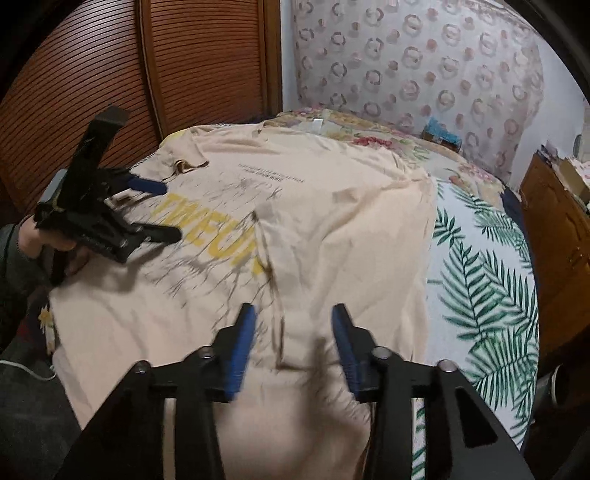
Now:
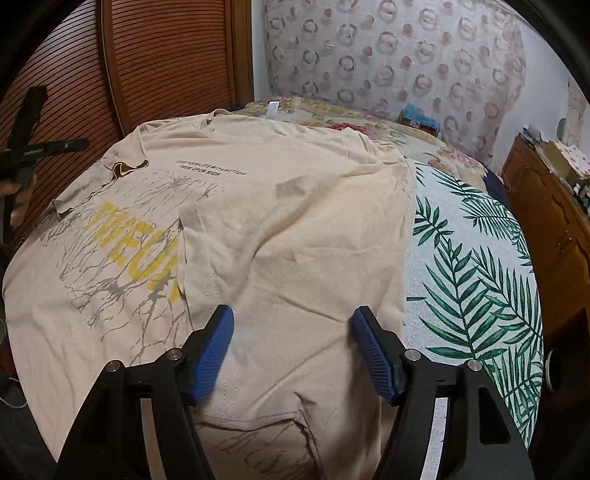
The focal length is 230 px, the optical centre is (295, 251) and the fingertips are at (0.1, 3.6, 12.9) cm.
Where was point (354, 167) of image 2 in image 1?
[390, 182]
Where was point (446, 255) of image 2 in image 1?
[458, 253]
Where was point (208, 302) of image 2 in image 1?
[291, 274]
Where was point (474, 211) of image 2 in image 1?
[484, 221]
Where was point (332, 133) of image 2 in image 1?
[367, 150]
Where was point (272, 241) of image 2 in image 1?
[334, 233]
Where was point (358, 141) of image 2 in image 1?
[390, 159]
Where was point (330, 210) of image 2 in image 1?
[374, 214]
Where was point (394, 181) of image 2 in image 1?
[420, 195]
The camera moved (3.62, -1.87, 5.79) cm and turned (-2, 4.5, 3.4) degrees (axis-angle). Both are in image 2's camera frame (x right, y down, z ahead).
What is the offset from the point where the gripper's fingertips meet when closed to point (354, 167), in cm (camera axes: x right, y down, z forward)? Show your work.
Match in image 1: (390, 182)
Lens distortion: too large to triangulate
Depth by eye: about 23.7 cm
Right of the camera: about 6.5 cm
Down from the camera: about -9.3 cm
Offset = (right, down, depth) - fingertips = (6.5, -9.3, 23.7) - (0.1, 3.6, 12.9) = (6.4, -12.9, 10.8) cm
Between the fingers? no
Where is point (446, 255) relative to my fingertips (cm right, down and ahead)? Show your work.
Match in image 1: (458, 253)
Lens distortion: too large to triangulate
Depth by eye: about 16.7 cm
Right of the camera: about 13.1 cm
Down from the camera: about 0.3 cm
Offset = (right, down, depth) - fingertips = (13.1, 0.3, 16.7) - (0.1, 3.6, 12.9) = (13.0, -3.3, 3.8) cm
Between the fingers? no
